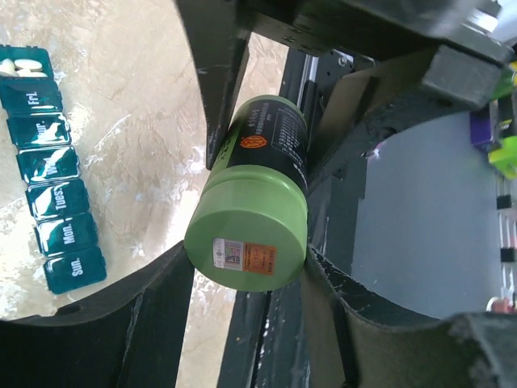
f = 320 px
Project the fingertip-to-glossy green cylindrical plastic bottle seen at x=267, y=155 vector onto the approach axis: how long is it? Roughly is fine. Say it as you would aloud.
Three centimetres.
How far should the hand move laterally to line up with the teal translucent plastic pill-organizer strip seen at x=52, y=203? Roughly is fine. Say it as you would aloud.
Left sixteen centimetres.
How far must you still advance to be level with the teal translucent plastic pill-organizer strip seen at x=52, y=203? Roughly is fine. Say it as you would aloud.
Eight centimetres.
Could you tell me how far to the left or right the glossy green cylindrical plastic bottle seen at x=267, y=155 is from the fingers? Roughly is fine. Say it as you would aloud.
Right one centimetre.
